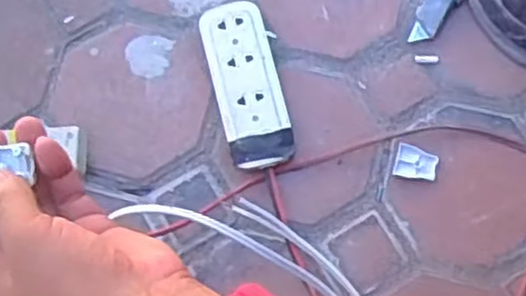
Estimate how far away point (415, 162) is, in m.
0.674
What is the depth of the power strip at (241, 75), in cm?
68.2
